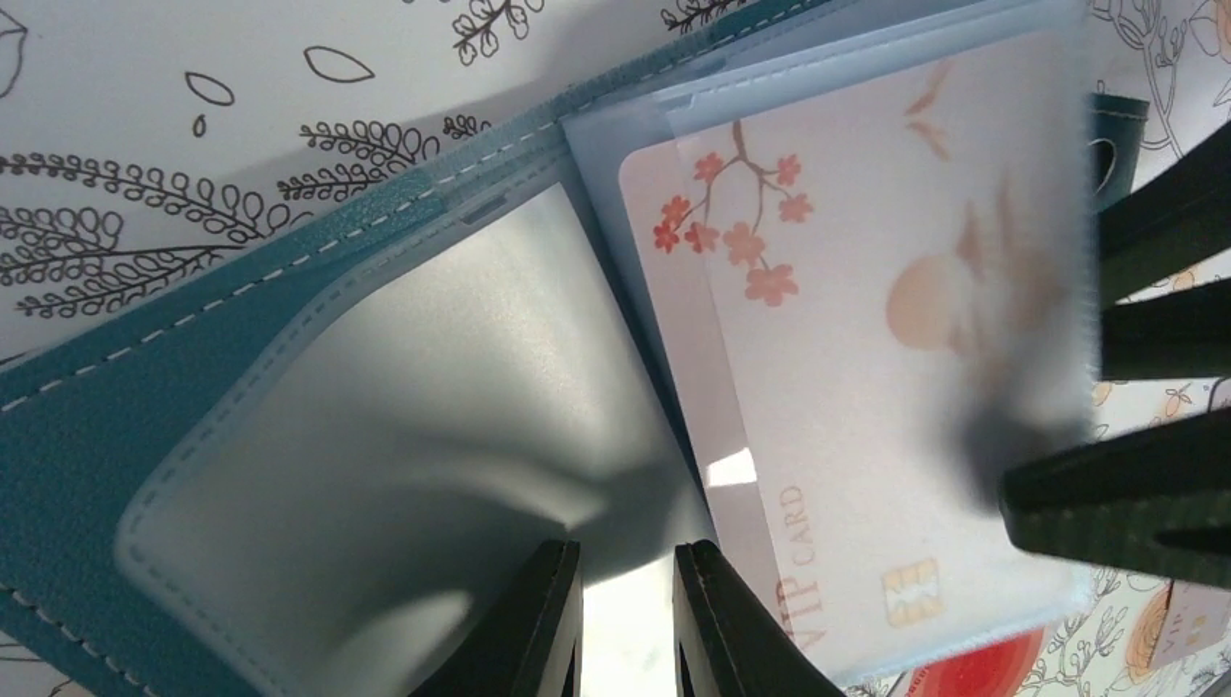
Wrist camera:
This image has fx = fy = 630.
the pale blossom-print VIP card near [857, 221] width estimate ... 5.7 centimetres
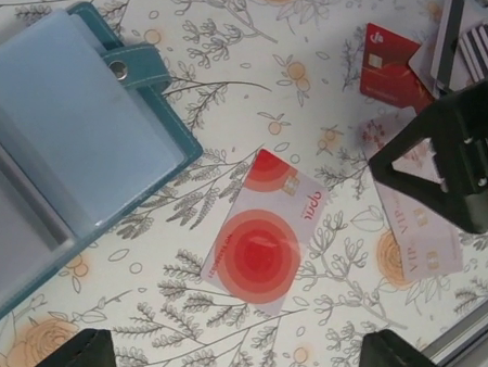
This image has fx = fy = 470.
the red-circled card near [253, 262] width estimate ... 5.0 centimetres
